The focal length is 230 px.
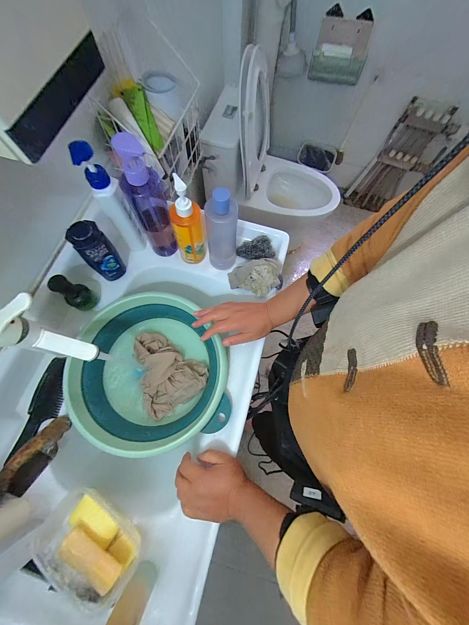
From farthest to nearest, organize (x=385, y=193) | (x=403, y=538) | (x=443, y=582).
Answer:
(x=385, y=193), (x=403, y=538), (x=443, y=582)

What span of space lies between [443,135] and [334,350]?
161.2 centimetres

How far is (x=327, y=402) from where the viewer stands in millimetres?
271

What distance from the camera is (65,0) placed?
29.3cm

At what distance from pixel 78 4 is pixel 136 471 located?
2.433ft

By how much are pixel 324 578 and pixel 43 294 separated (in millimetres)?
602

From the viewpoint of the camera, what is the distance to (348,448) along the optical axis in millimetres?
213

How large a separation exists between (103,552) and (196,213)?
0.593 m

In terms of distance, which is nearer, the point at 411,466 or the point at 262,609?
the point at 411,466

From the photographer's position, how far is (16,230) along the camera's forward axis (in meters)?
0.497

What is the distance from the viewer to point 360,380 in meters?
0.240

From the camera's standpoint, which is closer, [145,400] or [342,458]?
[342,458]

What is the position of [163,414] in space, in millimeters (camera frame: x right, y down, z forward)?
(-159, 228, 518)

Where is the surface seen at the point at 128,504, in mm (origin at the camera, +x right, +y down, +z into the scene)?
(-193, 352, 425)

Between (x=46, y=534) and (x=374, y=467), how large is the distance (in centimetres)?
52.6

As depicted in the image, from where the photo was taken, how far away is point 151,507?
1.402 ft

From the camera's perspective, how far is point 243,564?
2.241 ft

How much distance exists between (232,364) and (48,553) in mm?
414

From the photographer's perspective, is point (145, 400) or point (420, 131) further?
point (420, 131)

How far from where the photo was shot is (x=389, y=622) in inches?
6.75

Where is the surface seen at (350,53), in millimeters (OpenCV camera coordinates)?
(503, -1119, 1003)

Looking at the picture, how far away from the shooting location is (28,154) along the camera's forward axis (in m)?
0.444

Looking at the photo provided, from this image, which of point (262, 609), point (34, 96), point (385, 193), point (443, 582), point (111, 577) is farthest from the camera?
point (385, 193)
